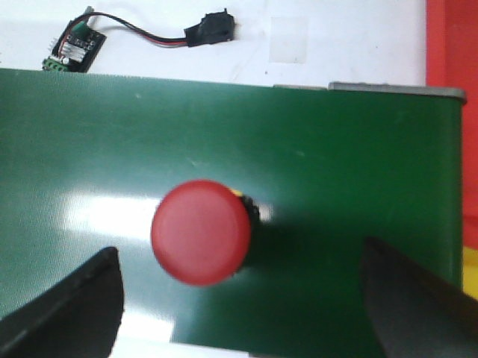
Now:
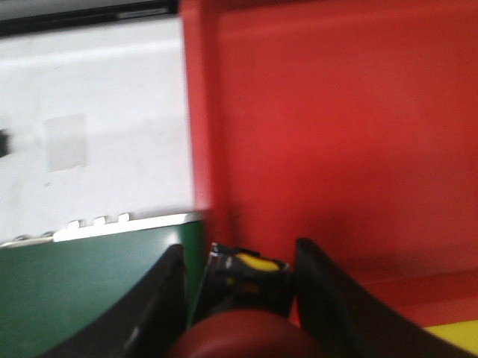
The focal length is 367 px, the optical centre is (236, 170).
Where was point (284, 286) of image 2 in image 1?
moved
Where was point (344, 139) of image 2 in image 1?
out of view
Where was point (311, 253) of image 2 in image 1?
on the gripper
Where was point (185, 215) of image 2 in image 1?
[450, 92]
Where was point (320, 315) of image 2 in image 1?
on the gripper
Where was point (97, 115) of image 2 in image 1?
[319, 21]
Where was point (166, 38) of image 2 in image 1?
out of view
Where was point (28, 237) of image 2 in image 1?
hidden
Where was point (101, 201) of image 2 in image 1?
hidden
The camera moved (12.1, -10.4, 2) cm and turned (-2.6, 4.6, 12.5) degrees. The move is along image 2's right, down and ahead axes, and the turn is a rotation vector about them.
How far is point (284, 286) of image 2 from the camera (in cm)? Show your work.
Same point in image 1: it moved, so can't triangulate
Depth by eye: about 10.5 cm
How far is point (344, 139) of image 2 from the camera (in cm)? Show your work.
Same point in image 1: out of view, so can't triangulate
Depth by eye: about 27.6 cm
